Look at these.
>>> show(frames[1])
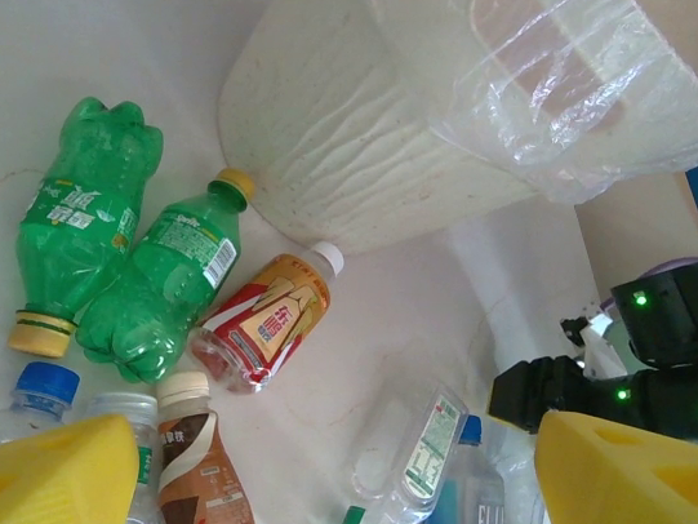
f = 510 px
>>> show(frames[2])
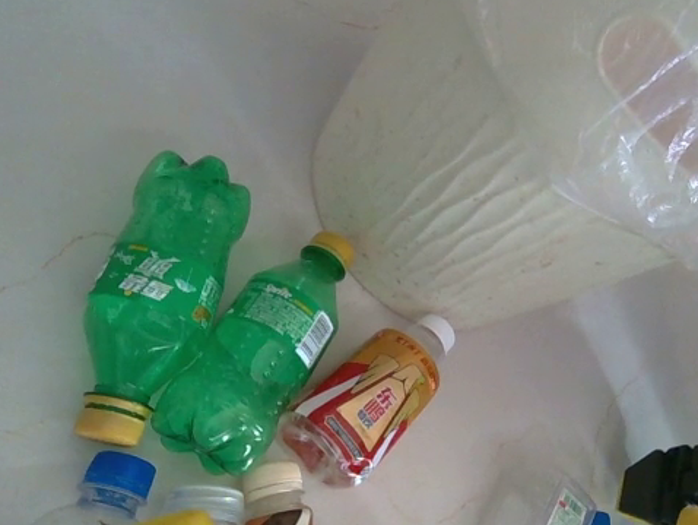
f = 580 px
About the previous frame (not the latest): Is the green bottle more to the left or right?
left
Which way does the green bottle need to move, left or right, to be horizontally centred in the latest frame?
right
